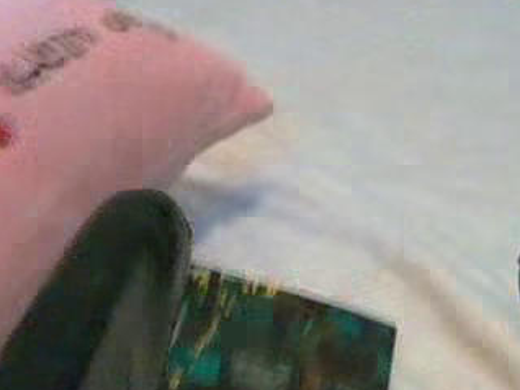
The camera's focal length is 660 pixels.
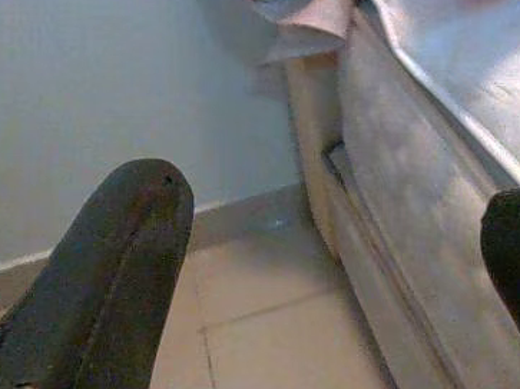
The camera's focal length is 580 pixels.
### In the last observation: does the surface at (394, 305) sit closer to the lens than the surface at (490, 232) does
No

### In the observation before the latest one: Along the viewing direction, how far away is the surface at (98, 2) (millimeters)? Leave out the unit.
337

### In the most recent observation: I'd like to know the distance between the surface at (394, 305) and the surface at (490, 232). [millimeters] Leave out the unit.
570

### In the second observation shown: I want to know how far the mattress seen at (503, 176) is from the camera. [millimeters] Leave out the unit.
355

